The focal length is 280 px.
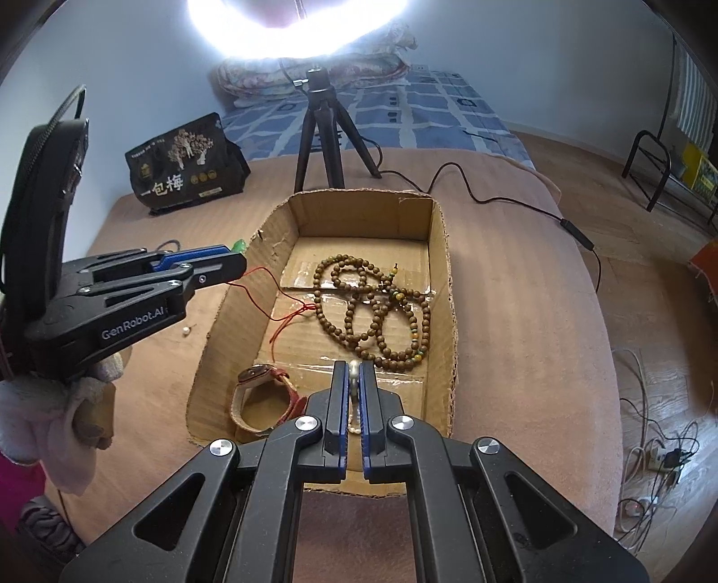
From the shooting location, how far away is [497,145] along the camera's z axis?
458mm

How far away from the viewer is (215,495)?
0.153 feet

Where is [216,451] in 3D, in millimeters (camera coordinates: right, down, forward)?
(-38, 43, 61)

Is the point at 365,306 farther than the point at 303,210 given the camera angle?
No

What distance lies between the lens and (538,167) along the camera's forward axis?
0.948m

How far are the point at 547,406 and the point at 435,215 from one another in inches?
8.30

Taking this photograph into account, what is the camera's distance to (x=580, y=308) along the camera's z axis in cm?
23.6

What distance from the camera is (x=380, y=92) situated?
735mm

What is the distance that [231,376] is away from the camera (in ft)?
0.687

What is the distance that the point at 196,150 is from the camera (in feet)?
1.189

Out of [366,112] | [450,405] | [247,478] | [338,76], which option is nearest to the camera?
[247,478]

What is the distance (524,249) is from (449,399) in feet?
0.776

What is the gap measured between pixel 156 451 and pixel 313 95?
41.7cm

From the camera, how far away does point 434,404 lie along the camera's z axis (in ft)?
0.591

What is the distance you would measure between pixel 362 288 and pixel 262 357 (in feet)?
0.378

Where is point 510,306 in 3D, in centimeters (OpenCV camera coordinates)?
(15.9, 0.9, 24.7)

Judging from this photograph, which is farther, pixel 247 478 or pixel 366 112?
pixel 366 112

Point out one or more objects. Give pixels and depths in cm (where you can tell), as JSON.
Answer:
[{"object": "reddish leather strap", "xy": [265, 394], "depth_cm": 21.9}, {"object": "brown bead necklace", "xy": [372, 310]}, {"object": "red cord", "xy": [308, 307]}, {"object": "glaring ring light", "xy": [298, 27]}]
